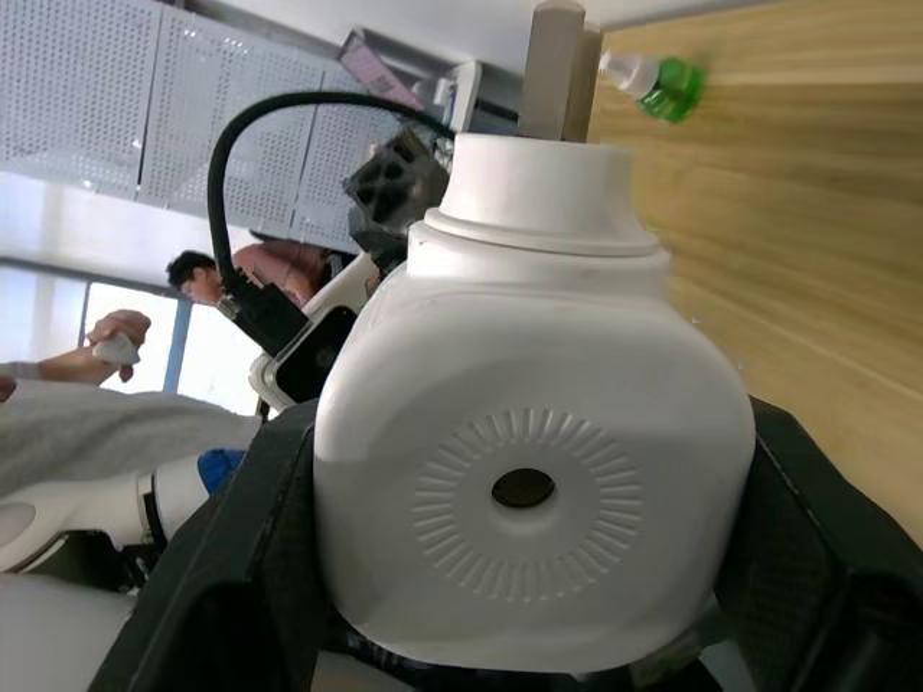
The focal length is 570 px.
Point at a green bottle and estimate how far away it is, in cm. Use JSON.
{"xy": [665, 87], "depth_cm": 40.9}
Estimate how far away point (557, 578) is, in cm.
7.8
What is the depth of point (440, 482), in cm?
7.2
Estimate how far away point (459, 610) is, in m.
0.080
